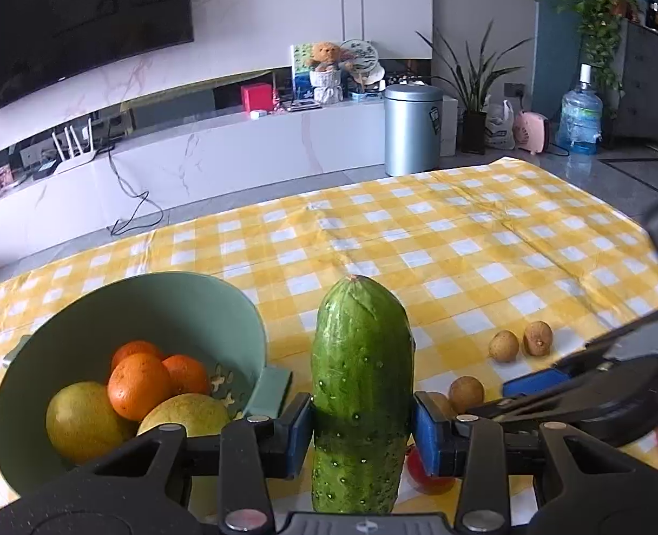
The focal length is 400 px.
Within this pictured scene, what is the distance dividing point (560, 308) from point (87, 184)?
1.72 metres

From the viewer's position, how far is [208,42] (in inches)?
61.59

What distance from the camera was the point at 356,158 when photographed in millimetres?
1819

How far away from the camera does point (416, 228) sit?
483mm

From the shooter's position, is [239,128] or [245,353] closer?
[245,353]

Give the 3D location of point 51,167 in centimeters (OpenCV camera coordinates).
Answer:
(-125.1, -47.8, 146.4)

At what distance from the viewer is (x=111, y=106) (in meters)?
1.57

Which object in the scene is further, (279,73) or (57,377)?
(279,73)

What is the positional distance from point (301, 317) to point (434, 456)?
26.7 cm

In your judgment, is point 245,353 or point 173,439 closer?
point 173,439

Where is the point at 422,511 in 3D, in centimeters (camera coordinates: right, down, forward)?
(5.2, 14.1, 19.9)

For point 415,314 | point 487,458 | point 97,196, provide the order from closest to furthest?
1. point 487,458
2. point 415,314
3. point 97,196

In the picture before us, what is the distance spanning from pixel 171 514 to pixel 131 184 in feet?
5.70

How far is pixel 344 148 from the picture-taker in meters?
1.78

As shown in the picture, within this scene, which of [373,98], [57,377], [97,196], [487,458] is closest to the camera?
[487,458]

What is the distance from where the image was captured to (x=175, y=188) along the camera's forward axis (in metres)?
1.62

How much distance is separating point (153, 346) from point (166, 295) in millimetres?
41

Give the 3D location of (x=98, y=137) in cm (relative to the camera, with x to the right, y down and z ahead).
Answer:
(-105.8, -60.9, 156.2)

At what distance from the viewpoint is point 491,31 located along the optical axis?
1908 millimetres

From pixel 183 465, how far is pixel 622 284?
0.45 meters

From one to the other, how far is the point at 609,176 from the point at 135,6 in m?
2.48

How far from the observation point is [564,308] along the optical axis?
33.1 centimetres

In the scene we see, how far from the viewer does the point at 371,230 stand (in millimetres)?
484
